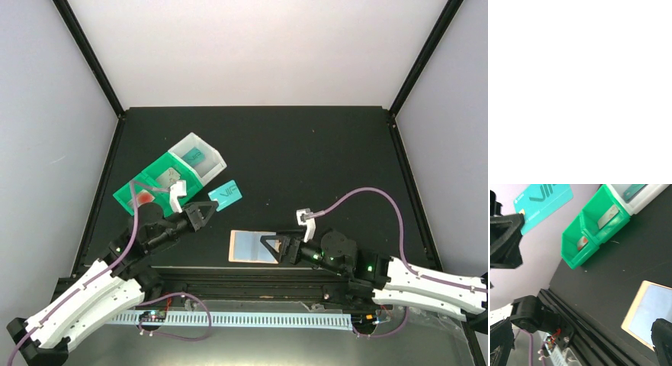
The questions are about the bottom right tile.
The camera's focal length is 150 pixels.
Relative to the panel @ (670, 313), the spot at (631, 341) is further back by 3.7 cm.
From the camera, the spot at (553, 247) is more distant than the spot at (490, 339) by 66.4 cm.
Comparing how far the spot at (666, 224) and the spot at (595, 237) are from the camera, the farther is the spot at (595, 237).
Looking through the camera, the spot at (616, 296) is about 34.1 cm away.
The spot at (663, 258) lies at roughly 29.0 cm from the camera.
